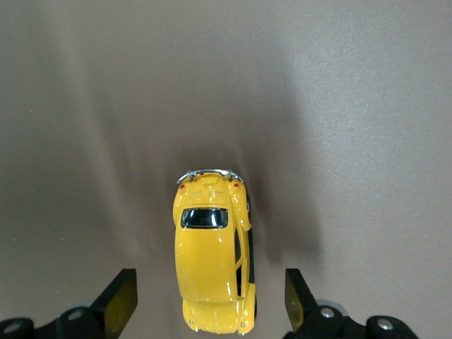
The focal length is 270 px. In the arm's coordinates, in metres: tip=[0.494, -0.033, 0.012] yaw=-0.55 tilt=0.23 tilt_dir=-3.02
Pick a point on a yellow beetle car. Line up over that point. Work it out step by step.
Yellow beetle car: pixel (212, 258)
Going straight down, the gripper lands at: (211, 276)
Gap right in the picture ≈ 0.005 m
Gap up in the picture ≈ 0.021 m
Picture right, in the arm's axes = (cos(yaw), sin(yaw)) = (cos(-0.55), sin(-0.55)) = (0.853, -0.523)
Picture up, in the arm's axes = (-sin(yaw), cos(yaw)) = (0.523, 0.853)
Move = gap right × picture right + gap up × picture up = 0.005 × (0.853, -0.523) + 0.021 × (0.523, 0.853) = (0.015, 0.015) m
New position = tip + move = (0.494, -0.033) + (0.015, 0.015) = (0.509, -0.018) m
Distance to move = √(0.015² + 0.015²) = 0.021 m
Lined up to begin with (within 0.02 m)? 0.021 ≥ 0.02, so no
